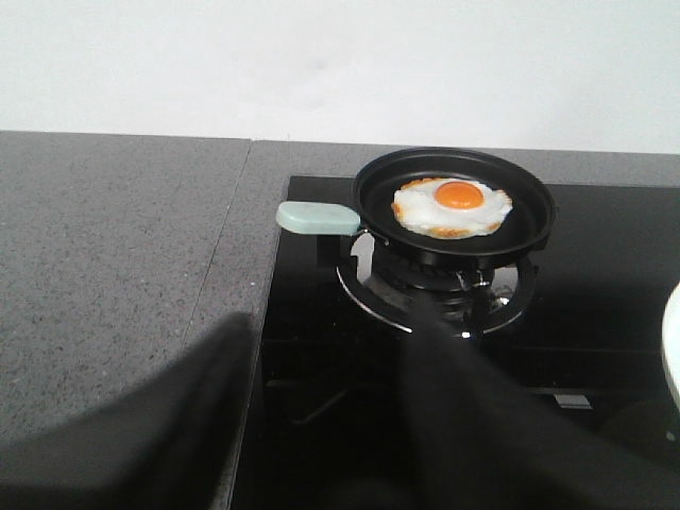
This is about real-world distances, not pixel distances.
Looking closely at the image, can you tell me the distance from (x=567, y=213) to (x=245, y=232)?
34.9 centimetres

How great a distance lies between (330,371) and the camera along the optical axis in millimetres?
387

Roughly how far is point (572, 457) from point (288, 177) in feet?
1.878

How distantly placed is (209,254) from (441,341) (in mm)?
410

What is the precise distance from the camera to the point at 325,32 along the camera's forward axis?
62.3 centimetres

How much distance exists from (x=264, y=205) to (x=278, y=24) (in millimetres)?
220

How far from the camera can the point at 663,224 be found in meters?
0.557

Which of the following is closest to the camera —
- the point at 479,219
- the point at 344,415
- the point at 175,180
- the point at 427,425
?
the point at 427,425

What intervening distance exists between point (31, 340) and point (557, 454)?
436 millimetres

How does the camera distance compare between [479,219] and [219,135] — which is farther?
[219,135]

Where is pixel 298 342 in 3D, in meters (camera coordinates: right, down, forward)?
(-0.034, 0.088, 0.410)

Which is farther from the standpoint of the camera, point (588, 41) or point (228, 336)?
point (588, 41)

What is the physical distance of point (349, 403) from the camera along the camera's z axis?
36.5cm

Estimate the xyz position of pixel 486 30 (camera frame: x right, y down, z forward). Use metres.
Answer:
(0.171, -0.237, 0.618)

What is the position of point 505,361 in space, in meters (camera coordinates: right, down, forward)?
(0.125, 0.099, 0.398)

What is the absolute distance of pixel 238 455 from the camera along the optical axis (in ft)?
1.087

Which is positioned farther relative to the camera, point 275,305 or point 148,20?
point 148,20

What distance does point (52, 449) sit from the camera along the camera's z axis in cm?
6.5

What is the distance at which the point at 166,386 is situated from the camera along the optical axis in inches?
3.55

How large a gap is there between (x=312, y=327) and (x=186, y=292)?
120 mm

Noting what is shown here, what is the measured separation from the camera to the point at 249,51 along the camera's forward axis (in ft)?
2.096

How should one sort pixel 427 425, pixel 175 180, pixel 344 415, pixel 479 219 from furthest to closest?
1. pixel 175 180
2. pixel 479 219
3. pixel 344 415
4. pixel 427 425

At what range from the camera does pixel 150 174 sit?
622mm
